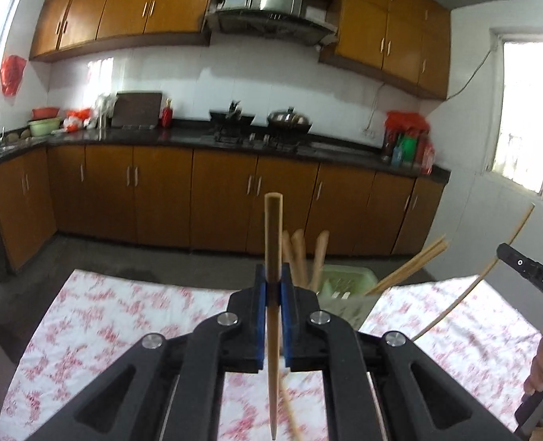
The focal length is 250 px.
Find the depth of pixel <478, 221>.
1) 8.9ft 2) 4.2ft
2
how far pixel <478, 221> from the dark counter at <178, 137>
1) 6.9ft 2) 1.5ft 3) 14.6ft 4) 3.3ft
1
I want to know how far the pale green utensil basket at <347, 288> is from the camera.
1) 1.9ft 2) 1.2ft
2
Please compare the wooden chopstick at <273, 238> and pixel <254, 20> and say which is nearer to the camera.
1) the wooden chopstick at <273, 238> 2) pixel <254, 20>
1
